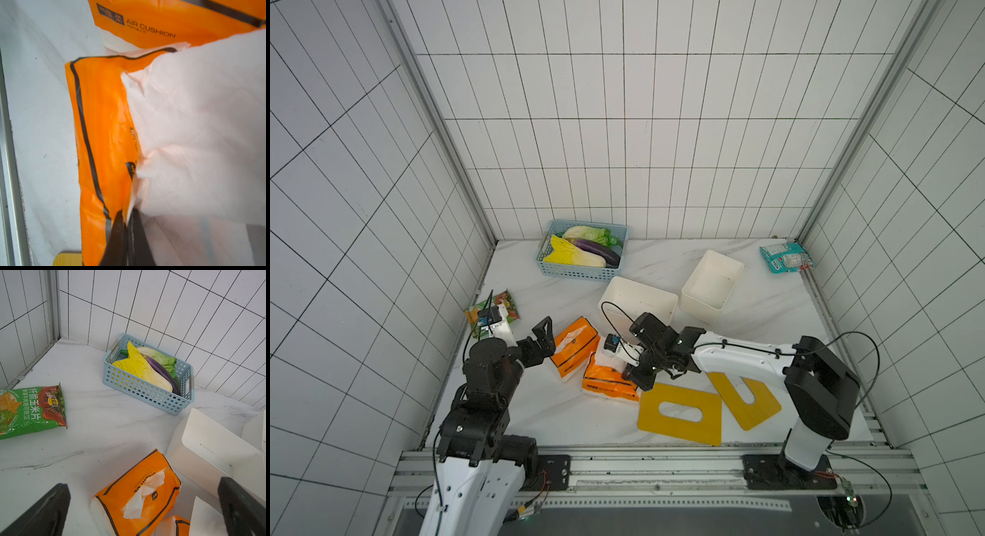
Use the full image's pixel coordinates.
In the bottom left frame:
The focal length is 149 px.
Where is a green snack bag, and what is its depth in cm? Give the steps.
Position in the image: (24, 413)
Edge pixels: (20, 389), (24, 434)
Apparent size = √((24 − 20)² + (434 − 389)²) = 45 px
Actual size ≈ 9.8 cm
Depth = focal length × actual size / apparent size = 149 × 9.8 / 45 = 32.4 cm
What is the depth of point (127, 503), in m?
0.225
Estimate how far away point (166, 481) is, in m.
0.280
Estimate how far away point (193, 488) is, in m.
0.368
